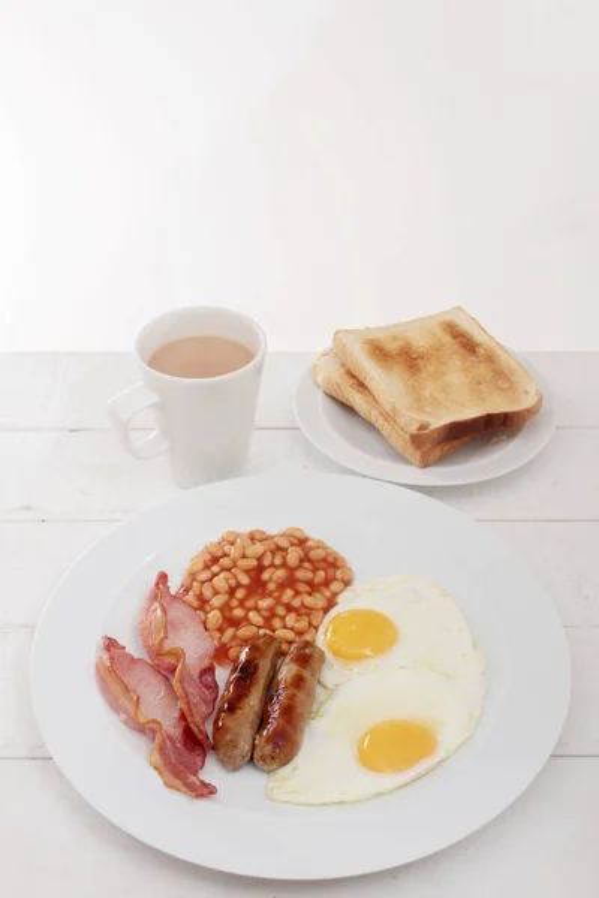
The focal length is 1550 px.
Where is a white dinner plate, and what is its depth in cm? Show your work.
Location: (243, 799)
Edges: (32, 687), (566, 669)
Span in the image = √((566 - 32)² + (687 - 669)²) = 534 px
Physical span ≈ 28.2 cm
Distance = focal length × physical span / span in the image = 1550 × 28.2 / 534 = 81.9 cm
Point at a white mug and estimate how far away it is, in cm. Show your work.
Location: (193, 401)
Edges: (178, 484), (211, 307)
Span in the image = √((211 - 178)² + (484 - 307)²) = 180 px
Physical span ≈ 11.3 cm
Distance = focal length × physical span / span in the image = 1550 × 11.3 / 180 = 97.3 cm
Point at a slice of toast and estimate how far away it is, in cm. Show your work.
Location: (441, 377)
Edges: (333, 344), (539, 406)
Span in the image = √((539 - 333)² + (406 - 344)²) = 215 px
Physical span ≈ 14.7 cm
Distance = focal length × physical span / span in the image = 1550 × 14.7 / 215 = 106.0 cm
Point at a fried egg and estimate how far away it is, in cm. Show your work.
Location: (381, 734)
Edges: (267, 793), (482, 680)
Span in the image = √((482 - 267)² + (793 - 680)²) = 243 px
Physical span ≈ 12.4 cm
Distance = focal length × physical span / span in the image = 1550 × 12.4 / 243 = 79.1 cm
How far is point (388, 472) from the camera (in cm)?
98.6
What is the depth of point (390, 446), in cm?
102.0
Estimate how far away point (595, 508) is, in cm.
98.3
